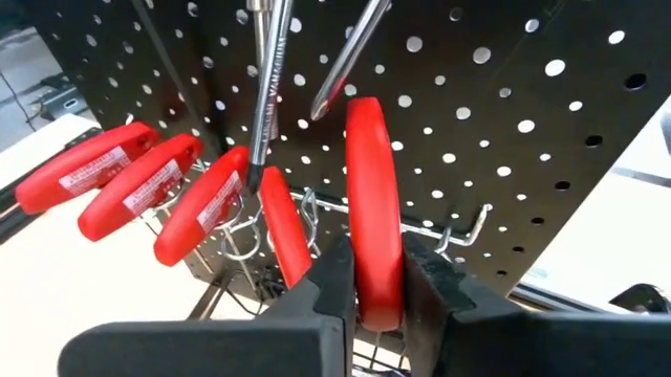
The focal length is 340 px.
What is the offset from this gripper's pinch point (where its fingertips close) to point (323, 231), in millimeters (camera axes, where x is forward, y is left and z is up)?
(126, 23, -11)

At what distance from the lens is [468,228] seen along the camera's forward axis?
0.187 meters

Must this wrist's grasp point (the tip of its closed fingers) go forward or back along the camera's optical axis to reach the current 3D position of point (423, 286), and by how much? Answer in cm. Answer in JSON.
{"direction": "back", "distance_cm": 3.7}

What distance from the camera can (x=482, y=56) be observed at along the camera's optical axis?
0.404 feet

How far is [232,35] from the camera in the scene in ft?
0.506

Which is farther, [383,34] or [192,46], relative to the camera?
[192,46]

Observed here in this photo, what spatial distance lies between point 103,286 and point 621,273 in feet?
2.248

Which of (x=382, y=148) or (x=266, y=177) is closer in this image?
(x=382, y=148)

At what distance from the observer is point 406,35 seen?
128mm

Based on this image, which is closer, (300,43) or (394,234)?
(394,234)

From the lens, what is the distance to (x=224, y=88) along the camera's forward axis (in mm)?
179

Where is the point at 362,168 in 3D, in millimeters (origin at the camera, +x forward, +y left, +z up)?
(99, -6, 6)

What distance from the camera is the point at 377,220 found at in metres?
0.091

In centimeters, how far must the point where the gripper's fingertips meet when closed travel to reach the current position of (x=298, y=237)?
5.4

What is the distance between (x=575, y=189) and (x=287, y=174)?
0.495 ft

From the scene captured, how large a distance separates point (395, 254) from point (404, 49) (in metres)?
0.085

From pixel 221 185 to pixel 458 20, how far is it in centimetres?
13.0

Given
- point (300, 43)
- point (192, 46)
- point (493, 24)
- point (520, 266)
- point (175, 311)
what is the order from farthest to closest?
point (175, 311) → point (520, 266) → point (192, 46) → point (300, 43) → point (493, 24)

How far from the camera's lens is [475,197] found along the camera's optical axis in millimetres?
170

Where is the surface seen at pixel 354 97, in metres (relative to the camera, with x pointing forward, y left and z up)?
(0.153, -0.006, 0.042)

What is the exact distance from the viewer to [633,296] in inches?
15.90

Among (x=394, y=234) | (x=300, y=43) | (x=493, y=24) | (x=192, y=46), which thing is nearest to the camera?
(x=394, y=234)

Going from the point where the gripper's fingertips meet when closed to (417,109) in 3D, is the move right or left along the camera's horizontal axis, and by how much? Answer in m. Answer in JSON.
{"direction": "right", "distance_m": 0.022}

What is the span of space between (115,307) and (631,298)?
0.624 metres

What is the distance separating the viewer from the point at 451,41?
0.405 ft

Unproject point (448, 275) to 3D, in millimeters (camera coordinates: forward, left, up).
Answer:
(74, -23, -19)

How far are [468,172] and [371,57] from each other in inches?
2.76
